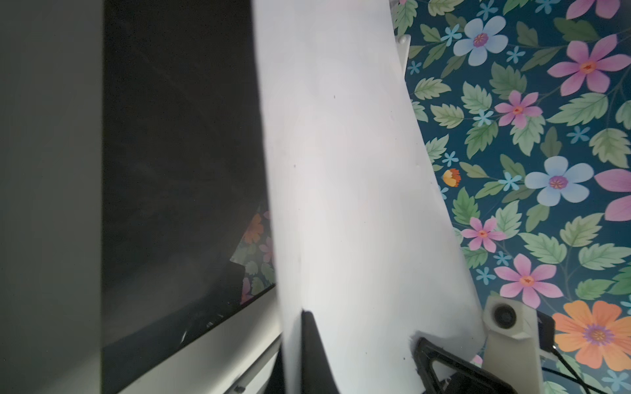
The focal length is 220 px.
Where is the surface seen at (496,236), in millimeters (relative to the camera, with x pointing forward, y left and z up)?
(470, -413, -75)

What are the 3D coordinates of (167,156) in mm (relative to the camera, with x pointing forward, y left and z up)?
(105, 66, 19)

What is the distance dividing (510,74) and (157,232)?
63.2 cm

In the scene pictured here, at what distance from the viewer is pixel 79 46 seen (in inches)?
2.91

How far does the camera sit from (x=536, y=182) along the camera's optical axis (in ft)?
1.420

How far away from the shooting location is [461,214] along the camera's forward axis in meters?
0.497

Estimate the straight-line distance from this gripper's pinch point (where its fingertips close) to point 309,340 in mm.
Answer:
21

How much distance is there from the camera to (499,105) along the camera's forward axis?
0.447 m

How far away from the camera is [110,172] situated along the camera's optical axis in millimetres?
87

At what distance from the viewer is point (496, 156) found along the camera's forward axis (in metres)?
0.457

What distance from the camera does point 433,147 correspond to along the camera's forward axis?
50.8 cm

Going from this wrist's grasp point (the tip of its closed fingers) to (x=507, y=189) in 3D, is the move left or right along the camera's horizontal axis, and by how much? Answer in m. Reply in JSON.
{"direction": "right", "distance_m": 0.424}

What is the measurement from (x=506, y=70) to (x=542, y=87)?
6.8 cm

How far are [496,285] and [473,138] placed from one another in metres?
0.306

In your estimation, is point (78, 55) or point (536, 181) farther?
point (536, 181)

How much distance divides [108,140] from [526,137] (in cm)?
63.0

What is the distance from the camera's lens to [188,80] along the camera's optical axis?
108 millimetres

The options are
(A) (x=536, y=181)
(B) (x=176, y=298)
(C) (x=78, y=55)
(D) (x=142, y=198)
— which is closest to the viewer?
(C) (x=78, y=55)

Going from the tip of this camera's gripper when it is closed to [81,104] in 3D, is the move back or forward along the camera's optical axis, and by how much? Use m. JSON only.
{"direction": "back", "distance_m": 0.017}

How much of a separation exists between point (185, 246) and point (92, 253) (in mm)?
40

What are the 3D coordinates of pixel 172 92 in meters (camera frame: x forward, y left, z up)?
(0.102, 0.062, 0.047)

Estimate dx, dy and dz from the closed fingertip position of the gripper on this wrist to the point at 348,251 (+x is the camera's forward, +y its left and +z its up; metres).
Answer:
(0.031, -0.026, 0.023)

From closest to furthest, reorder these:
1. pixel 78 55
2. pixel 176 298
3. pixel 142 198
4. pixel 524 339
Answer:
pixel 78 55, pixel 142 198, pixel 176 298, pixel 524 339

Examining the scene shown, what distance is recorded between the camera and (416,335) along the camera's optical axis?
17.2 centimetres

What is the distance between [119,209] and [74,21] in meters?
0.062

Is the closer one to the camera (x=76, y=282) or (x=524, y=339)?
(x=76, y=282)

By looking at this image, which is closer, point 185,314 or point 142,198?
point 142,198
